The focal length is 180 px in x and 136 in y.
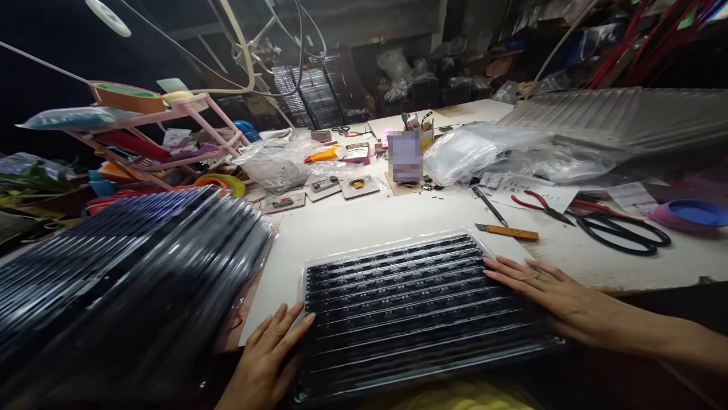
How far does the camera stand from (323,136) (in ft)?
3.006

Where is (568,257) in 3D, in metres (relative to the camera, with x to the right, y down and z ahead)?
(0.348, 0.119, 0.288)

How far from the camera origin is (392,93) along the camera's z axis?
80.40 inches

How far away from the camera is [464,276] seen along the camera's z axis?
27.9 centimetres

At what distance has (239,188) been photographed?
0.605 m

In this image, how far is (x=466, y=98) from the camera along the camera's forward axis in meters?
2.300

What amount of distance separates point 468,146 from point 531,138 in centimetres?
13.3

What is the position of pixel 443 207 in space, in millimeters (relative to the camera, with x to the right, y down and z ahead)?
(190, 9, 419)

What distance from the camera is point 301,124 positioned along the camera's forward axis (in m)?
2.551

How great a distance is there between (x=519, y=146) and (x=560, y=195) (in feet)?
0.571

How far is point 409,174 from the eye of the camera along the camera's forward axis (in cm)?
47.0

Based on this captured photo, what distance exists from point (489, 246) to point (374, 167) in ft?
1.476

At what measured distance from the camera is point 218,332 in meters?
0.296

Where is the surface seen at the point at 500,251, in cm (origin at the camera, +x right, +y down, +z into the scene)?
(24.1, 10.8, 30.4)

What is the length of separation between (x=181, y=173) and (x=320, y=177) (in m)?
0.520

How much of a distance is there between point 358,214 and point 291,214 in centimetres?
19.4

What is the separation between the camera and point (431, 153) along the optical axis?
0.553 metres

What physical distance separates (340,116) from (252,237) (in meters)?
2.564
